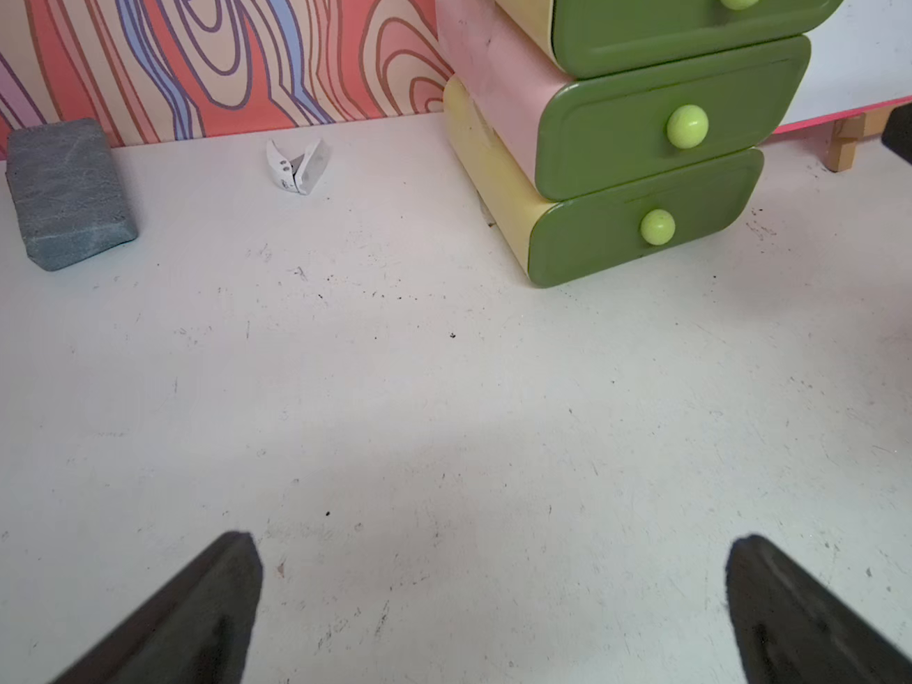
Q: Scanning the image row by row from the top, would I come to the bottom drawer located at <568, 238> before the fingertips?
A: Yes
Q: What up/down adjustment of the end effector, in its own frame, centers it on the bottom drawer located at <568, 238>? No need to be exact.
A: 23 mm down
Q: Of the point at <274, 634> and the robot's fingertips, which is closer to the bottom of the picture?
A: The point at <274, 634>
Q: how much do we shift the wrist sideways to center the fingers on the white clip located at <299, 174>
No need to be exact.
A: 179 mm to the left
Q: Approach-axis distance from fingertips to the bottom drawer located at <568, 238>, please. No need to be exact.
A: Approximately 239 mm
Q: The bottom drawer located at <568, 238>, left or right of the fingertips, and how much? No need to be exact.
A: 44 mm to the right
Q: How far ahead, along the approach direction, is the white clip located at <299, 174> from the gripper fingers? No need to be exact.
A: Approximately 349 mm
